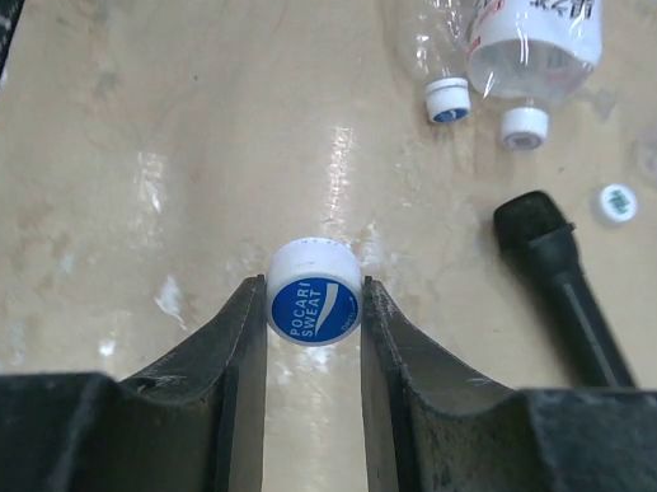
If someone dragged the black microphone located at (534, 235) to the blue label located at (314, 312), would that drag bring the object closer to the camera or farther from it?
closer
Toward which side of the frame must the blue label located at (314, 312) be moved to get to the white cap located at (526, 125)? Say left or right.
right
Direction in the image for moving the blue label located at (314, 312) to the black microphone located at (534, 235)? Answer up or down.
up
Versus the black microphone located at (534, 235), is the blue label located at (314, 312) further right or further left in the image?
left
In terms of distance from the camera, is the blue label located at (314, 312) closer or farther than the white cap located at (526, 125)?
closer
